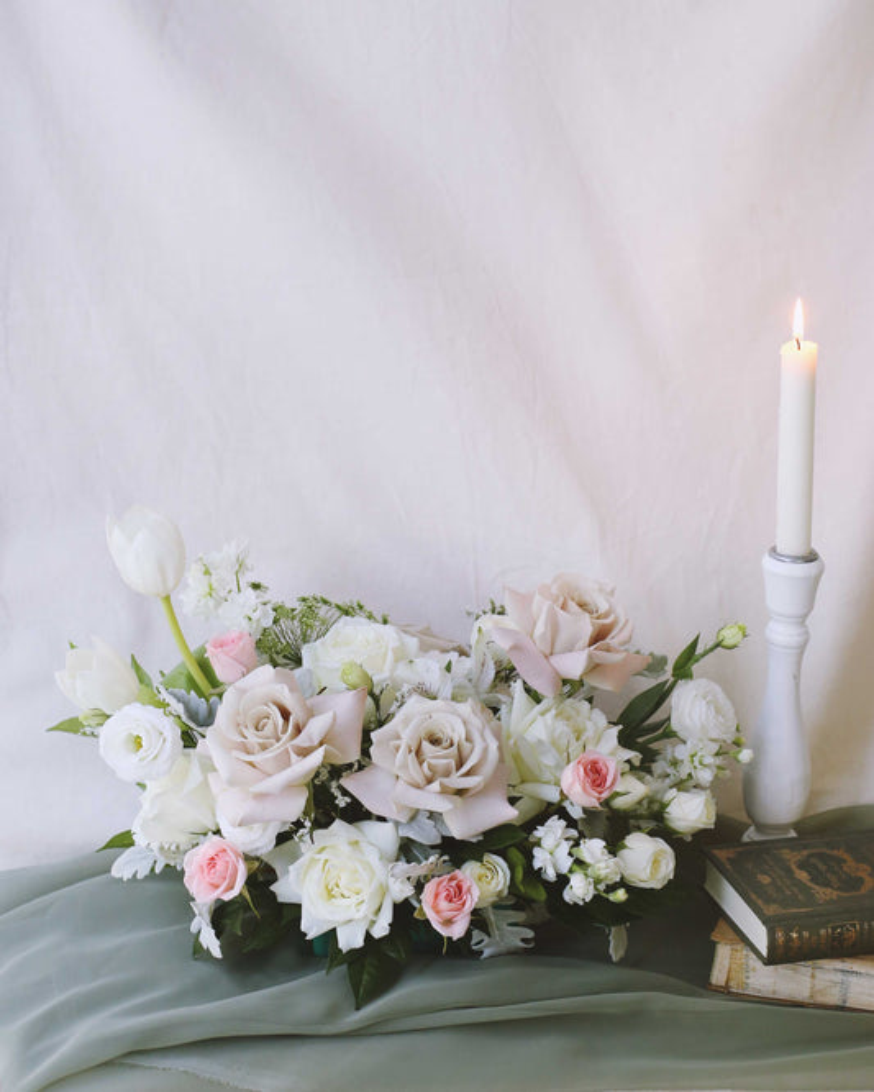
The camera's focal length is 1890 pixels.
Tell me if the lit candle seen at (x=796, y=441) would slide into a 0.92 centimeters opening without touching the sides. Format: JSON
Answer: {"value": false}
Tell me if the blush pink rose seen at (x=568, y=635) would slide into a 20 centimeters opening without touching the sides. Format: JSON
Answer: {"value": true}
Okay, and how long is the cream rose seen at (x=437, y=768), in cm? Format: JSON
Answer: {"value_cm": 10}
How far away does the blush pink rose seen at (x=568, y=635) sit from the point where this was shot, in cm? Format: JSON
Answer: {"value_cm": 126}
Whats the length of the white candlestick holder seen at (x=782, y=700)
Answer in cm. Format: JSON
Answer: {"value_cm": 20}
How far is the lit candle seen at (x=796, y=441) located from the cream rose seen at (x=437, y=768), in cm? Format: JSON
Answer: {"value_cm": 34}
